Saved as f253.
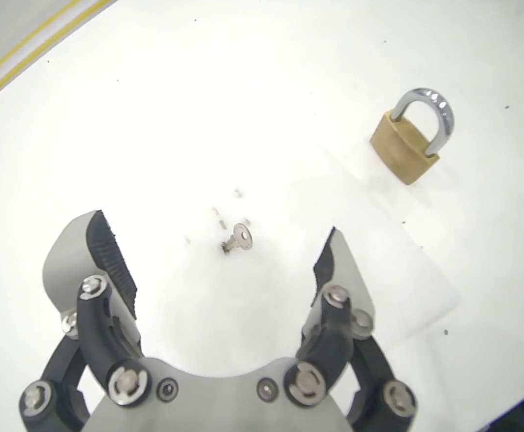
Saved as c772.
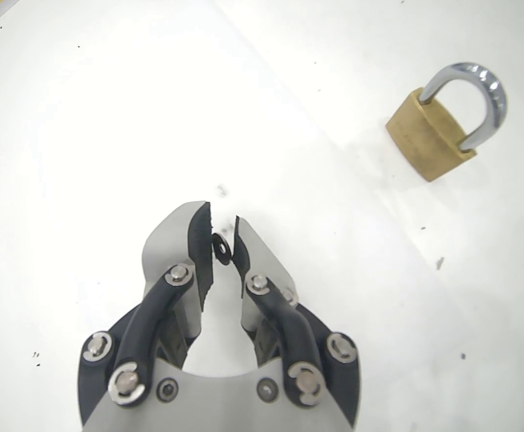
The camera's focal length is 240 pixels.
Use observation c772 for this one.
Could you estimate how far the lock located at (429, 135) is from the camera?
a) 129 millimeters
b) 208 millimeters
a) 129 millimeters
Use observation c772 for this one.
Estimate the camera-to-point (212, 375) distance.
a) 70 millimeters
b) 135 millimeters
b) 135 millimeters
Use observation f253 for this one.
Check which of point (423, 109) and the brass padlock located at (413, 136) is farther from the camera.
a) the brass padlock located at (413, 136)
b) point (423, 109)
b) point (423, 109)
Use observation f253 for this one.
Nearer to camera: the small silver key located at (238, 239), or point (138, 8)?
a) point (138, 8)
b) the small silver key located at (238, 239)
b) the small silver key located at (238, 239)
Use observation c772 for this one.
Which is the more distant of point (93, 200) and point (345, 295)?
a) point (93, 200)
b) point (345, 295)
a) point (93, 200)
